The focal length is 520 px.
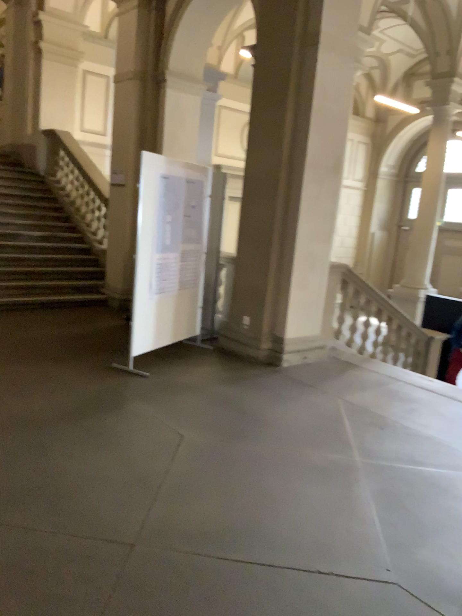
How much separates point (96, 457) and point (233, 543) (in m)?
1.07

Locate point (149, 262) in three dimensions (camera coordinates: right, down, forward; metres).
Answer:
(-0.74, -0.39, 4.61)

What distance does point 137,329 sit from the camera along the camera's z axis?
4727 millimetres

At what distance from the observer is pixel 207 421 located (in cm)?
374

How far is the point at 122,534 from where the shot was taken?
237 cm

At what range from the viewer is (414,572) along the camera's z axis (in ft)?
7.53

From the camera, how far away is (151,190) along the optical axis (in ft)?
14.9

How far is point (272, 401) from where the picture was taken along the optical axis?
424cm

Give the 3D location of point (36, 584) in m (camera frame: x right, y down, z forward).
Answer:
(-0.77, 1.09, 2.02)

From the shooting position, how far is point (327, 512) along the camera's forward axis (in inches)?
106

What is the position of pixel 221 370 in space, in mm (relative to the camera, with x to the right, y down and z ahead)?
(-103, 623, 4992)

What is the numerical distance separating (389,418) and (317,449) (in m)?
0.95

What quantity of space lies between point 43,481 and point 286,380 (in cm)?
260

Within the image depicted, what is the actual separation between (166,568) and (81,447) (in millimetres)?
1187

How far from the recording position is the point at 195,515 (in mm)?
2562

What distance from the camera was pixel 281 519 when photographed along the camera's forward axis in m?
2.60

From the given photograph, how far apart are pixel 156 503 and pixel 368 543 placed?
1060 mm

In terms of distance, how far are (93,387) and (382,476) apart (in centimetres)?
232
